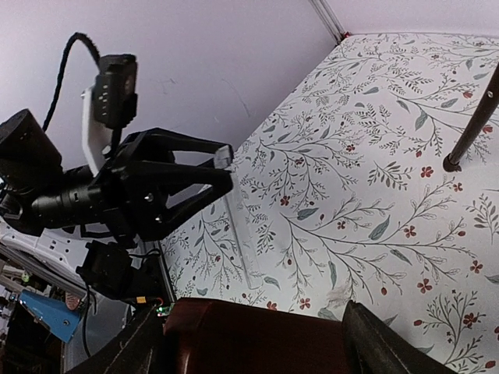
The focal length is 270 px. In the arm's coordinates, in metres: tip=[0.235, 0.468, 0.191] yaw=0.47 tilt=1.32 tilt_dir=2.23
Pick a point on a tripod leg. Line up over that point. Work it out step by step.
Tripod leg: pixel (473, 132)
Going straight down, the gripper lands at: (373, 355)
Error right in the picture ≈ 0.158 m
Error up in the picture ≈ 0.110 m
Picture right, in the arm's axes = (cos(yaw), sin(yaw)) = (cos(0.47), sin(0.47)) = (0.892, 0.453)
Picture up, in the arm's axes = (-sin(yaw), cos(yaw)) = (-0.453, 0.892)
Move = error right × picture right + error up × picture up = 0.158 × (0.892, 0.453) + 0.110 × (-0.453, 0.892) = (0.091, 0.170) m
Target = tip + move = (0.235, 0.468) + (0.091, 0.170) = (0.326, 0.638) m
Length of the move = √(0.091² + 0.170²) = 0.193 m
Lined up before the move (within 0.02 m)? 0.193 ≥ 0.02, so no
